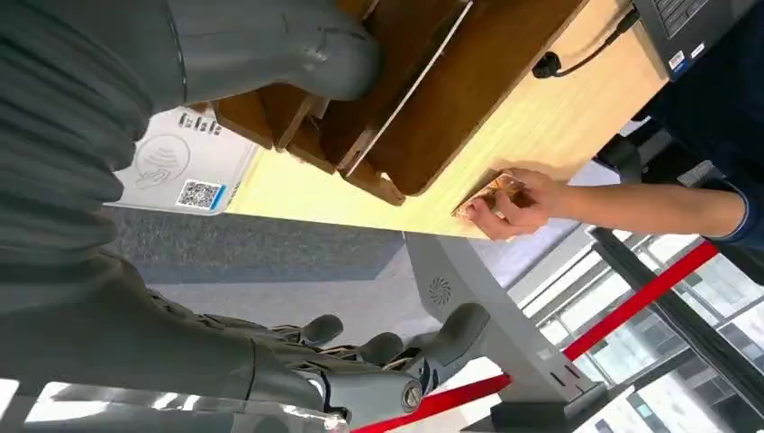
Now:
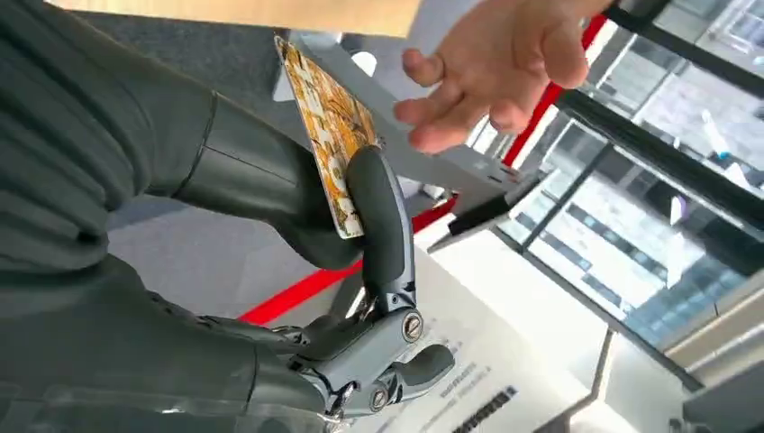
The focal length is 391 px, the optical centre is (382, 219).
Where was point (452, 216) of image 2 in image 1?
[498, 399]
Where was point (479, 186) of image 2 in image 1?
[536, 379]
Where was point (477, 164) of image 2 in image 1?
[540, 352]
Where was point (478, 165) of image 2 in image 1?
[542, 354]
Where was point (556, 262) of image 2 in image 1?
out of view
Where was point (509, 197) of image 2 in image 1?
[569, 410]
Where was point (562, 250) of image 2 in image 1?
out of view
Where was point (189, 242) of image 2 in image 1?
[227, 314]
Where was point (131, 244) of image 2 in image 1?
[176, 303]
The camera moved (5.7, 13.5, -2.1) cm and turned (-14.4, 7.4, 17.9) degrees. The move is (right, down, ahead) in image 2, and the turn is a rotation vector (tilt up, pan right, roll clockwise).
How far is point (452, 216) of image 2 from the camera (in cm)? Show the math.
In image 1: (498, 399)
Lens distortion: small
Corrected for the turn = (498, 399) rotated by (14.4, -7.4, -17.9) degrees = (470, 256)
Disparity in y = 256 - 216 = 40 px
Pixels from centre = 256 - 219 = 37 px
Depth = (focal length × move down - pixels from centre × move ahead) / disparity = (391 × 13.5 - 37 × (-2.1)) / 40 = (5278.5 - (-77.7)) / 40 = 5356.2 / 40 = 133.9 cm
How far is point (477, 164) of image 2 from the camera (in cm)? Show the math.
In image 1: (540, 352)
Lens distortion: small
Corrected for the turn = (540, 352) rotated by (14.4, -7.4, -17.9) degrees = (495, 205)
Disparity in y = 205 - 164 = 41 px
Pixels from centre = 205 - 219 = -14 px
Depth = (focal length × move down - pixels from centre × move ahead) / disparity = (391 × 13.5 - (-14) × (-2.1)) / 41 = (5278.5 - 29.4) / 41 = 5249.1 / 41 = 128.0 cm
